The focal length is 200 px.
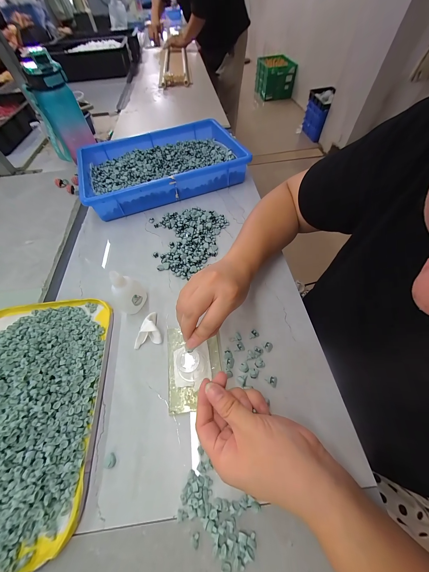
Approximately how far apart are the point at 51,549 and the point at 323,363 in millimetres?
330

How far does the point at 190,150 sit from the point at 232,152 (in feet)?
0.433

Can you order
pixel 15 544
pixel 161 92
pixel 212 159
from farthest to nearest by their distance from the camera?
1. pixel 161 92
2. pixel 212 159
3. pixel 15 544

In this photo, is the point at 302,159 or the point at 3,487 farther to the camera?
the point at 302,159

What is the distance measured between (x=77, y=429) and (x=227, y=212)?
16.79 inches

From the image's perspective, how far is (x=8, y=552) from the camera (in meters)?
0.179

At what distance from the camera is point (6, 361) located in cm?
25.5

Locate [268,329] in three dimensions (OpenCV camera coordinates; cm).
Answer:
(7.9, 6.3, 28.9)

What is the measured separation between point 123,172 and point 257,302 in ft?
1.463

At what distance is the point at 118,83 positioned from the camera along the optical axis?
1.095 metres

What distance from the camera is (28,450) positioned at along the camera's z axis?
0.684 ft

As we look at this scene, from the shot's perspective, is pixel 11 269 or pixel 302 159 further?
pixel 302 159

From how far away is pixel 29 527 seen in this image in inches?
7.37

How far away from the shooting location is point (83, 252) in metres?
0.382

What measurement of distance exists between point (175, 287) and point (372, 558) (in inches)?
12.54

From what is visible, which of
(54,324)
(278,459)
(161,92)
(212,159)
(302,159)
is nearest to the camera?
(278,459)

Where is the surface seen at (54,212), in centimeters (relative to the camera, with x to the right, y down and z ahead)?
(-38.0, -17.5, 47.0)

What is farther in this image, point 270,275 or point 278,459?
point 270,275

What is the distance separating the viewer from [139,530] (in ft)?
0.624

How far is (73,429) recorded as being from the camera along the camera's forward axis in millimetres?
224

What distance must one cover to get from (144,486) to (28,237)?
492 mm

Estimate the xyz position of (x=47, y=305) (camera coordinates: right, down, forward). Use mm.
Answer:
(-267, 31, 316)

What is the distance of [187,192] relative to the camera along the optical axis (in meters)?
0.450
